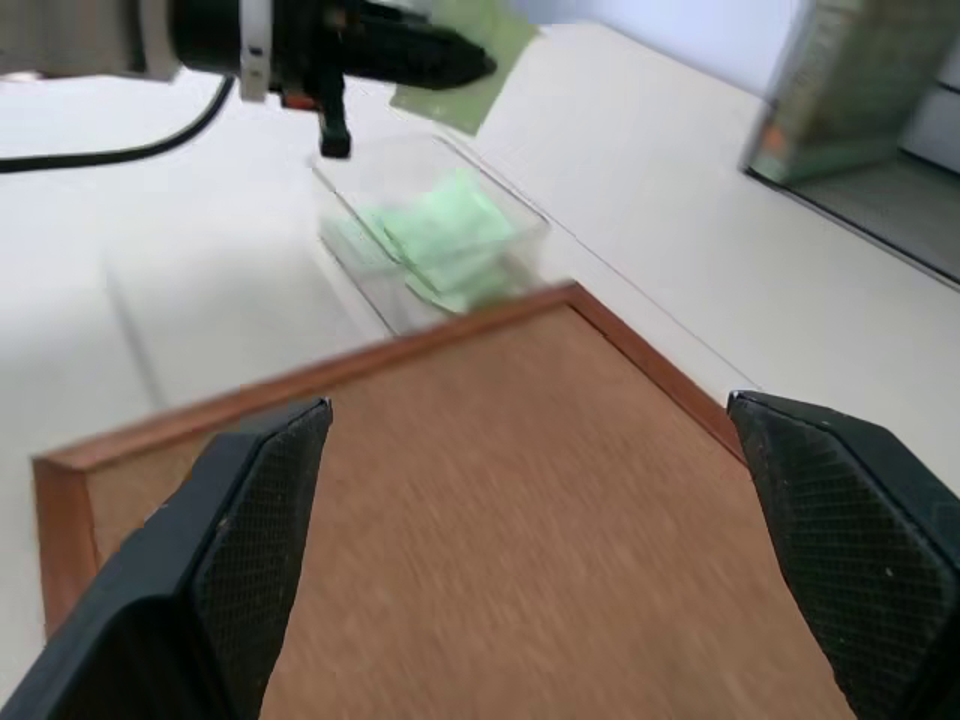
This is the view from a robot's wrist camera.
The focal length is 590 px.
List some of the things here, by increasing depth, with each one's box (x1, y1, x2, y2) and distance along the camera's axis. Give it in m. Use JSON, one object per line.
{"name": "brown cork board", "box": [45, 286, 850, 720], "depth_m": 0.240}
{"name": "green paper", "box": [322, 170, 516, 314], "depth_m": 0.353}

